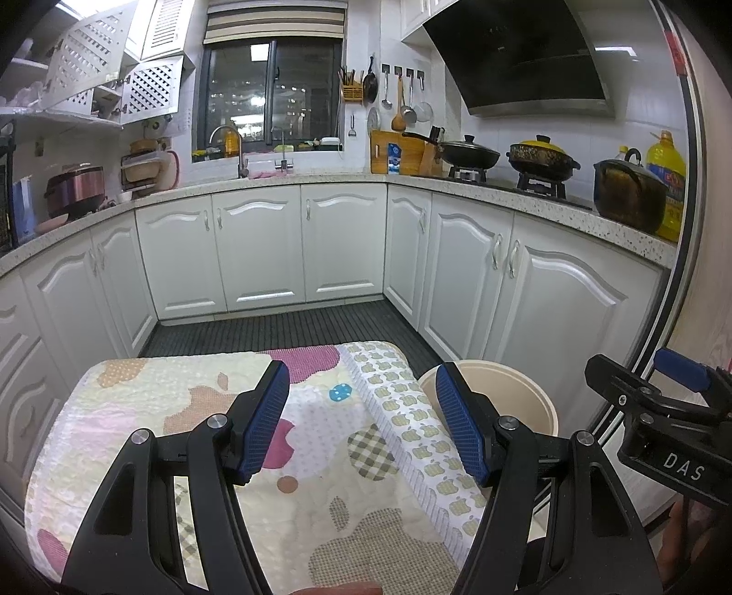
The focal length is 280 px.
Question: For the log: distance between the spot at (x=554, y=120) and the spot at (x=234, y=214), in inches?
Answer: 63.4

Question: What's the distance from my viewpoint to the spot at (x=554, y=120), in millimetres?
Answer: 862

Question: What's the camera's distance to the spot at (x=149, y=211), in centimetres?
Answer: 108.6

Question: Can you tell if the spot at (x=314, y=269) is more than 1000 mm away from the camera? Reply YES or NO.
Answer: YES

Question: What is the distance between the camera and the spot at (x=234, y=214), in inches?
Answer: 49.6

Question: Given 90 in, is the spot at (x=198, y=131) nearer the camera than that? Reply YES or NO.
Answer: YES

